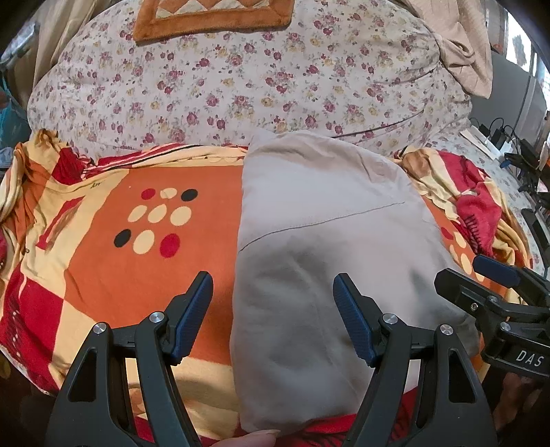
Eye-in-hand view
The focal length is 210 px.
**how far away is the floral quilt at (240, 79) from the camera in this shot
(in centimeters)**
38.4 centimeters.

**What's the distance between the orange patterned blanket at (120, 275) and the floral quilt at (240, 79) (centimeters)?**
43.7 centimeters.

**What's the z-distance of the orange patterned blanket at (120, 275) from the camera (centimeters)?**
20.2 centimeters.

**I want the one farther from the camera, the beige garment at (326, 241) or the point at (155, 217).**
The point at (155, 217).

